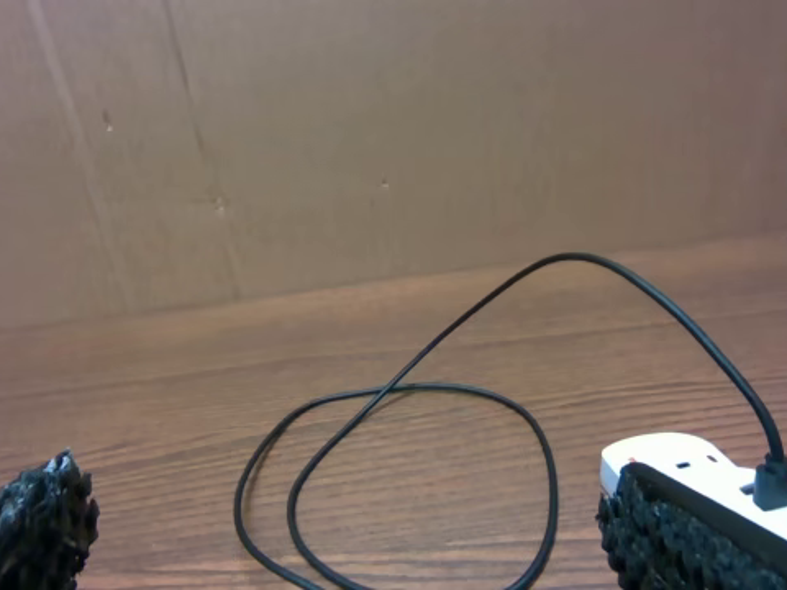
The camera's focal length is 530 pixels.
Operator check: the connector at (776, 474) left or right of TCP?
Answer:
Aligning the TCP with the connector at (776, 474) requires a shift to the right.
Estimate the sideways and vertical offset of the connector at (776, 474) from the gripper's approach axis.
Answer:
The alignment correction needed for the connector at (776, 474) in gripper coordinates is 17.1 cm to the right and 8.6 cm down.
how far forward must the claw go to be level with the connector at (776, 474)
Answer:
Along the gripper's pointing direction, the connector at (776, 474) lies ahead of the fingertips by 9.5 cm.
